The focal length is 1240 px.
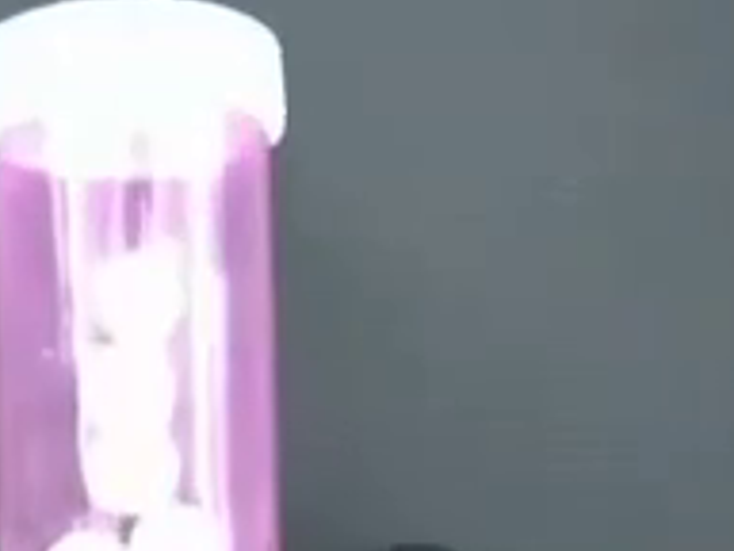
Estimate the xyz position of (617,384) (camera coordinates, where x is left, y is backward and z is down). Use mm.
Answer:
(-23, -127, 11)

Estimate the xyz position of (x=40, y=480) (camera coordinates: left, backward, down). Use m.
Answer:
(0.026, -0.095, 0.016)

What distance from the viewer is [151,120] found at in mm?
98

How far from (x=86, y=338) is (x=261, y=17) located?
46mm

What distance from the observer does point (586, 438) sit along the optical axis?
0.410ft

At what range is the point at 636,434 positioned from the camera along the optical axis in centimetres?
12.6

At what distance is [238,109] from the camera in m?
0.101

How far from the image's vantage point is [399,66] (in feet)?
0.428

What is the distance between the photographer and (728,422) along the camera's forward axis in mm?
129

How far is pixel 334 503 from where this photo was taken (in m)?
0.118

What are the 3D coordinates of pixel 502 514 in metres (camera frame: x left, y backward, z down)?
(-0.012, -0.121, 0.023)

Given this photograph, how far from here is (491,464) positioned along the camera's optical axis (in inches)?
4.82

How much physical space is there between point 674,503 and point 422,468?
0.079 ft

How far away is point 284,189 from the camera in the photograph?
0.125m

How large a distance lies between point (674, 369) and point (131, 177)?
0.059m

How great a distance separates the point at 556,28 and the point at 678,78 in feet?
0.043
